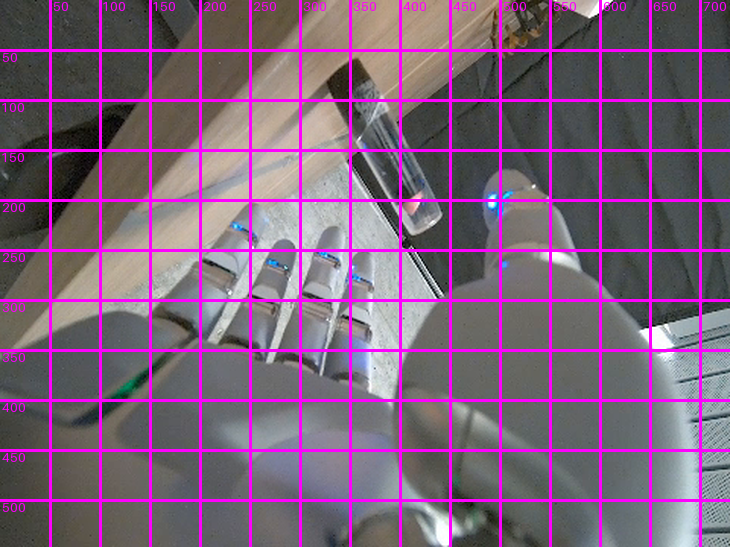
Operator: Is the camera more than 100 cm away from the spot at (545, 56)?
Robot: no
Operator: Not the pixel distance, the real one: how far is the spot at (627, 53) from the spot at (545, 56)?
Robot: 15 cm
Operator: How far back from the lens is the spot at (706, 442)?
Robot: 131 cm
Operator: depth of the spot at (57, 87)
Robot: 36 cm
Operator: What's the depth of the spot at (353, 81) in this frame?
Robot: 15 cm
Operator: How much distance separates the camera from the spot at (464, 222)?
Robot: 98 cm
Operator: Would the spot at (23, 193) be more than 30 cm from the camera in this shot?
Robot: no
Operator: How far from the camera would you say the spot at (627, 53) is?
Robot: 71 cm
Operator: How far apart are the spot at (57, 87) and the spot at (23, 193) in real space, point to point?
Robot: 33 cm
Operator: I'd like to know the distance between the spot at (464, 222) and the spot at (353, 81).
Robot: 88 cm
